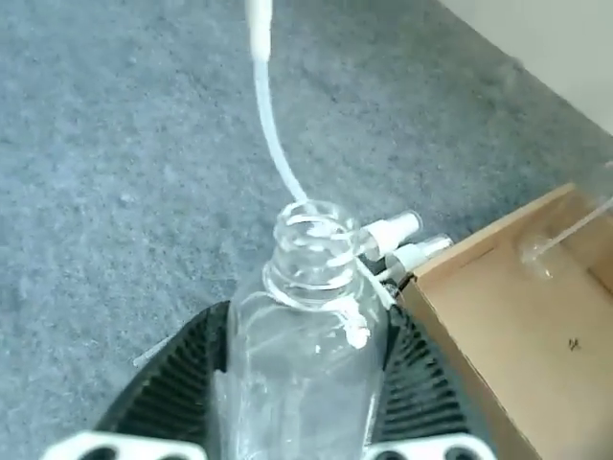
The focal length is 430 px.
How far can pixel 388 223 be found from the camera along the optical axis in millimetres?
274

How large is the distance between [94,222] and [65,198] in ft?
0.082

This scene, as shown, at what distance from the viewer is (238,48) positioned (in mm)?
364

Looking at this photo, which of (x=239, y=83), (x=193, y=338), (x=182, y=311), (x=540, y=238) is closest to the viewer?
(x=193, y=338)

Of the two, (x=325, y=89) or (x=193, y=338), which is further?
(x=325, y=89)

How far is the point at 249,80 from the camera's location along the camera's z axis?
346mm

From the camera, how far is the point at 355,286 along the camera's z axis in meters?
0.116

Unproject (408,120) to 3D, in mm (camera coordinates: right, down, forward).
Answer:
(75, -90, 355)

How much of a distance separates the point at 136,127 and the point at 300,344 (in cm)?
24.5

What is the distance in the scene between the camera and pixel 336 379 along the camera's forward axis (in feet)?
0.387

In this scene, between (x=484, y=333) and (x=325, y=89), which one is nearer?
(x=484, y=333)

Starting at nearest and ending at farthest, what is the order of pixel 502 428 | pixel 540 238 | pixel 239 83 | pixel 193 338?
pixel 193 338
pixel 502 428
pixel 540 238
pixel 239 83

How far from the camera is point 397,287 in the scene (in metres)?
0.242

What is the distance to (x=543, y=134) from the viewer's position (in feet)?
1.236

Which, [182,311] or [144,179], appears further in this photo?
[144,179]

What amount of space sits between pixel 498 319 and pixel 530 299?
0.099ft

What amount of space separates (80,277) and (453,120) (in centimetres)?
30.0

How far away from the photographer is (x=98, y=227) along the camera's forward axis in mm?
256

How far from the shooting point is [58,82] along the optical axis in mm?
310

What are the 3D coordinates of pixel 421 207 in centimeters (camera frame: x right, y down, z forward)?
(7.5, -1.6, 30.9)

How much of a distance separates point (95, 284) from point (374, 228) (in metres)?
0.163

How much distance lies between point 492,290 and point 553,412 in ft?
0.249

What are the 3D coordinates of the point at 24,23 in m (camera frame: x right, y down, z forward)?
(-0.230, -0.162, 0.336)
